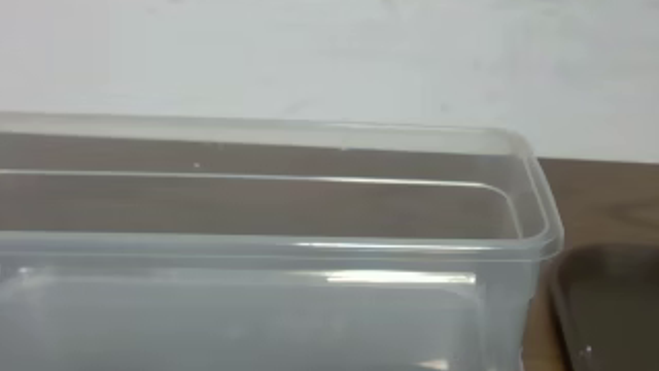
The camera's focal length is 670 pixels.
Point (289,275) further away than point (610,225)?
no
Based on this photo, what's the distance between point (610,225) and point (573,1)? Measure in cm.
Somewhere around 18.7 centimetres.
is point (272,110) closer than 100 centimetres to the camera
yes
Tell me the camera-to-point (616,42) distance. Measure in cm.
It's about 54.2 centimetres away.
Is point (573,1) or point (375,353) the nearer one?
Point (375,353) is closest.
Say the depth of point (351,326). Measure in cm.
Around 29.9 centimetres.
